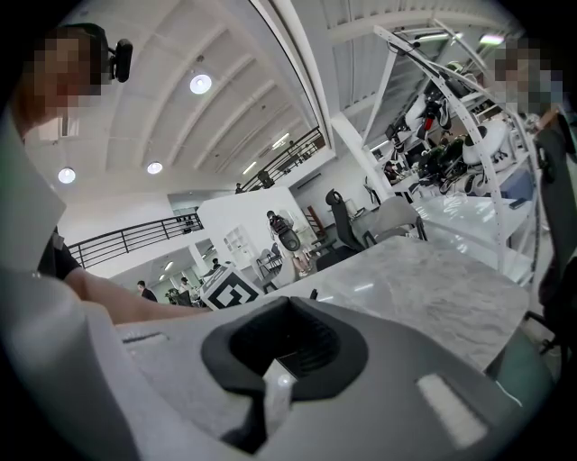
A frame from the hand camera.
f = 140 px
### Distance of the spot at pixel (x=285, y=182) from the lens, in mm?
The estimated depth of the spot at pixel (x=285, y=182) from the camera is 5077 millimeters.

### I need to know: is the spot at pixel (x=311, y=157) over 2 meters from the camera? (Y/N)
Y

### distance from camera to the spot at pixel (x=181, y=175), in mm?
In camera coordinates, the spot at pixel (x=181, y=175) has a depth of 5410 millimeters.

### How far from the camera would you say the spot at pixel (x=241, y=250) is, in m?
Along the camera's viewing axis, the spot at pixel (x=241, y=250) is 4.623 meters out.

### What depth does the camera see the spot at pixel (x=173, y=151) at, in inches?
From the viewpoint of this photo, the spot at pixel (x=173, y=151) is 171.8 inches away.

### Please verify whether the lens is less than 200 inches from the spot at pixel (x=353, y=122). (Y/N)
Y

